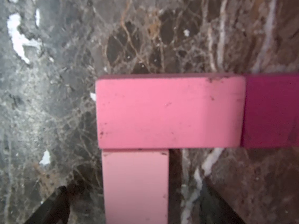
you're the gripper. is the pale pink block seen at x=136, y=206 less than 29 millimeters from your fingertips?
Yes.
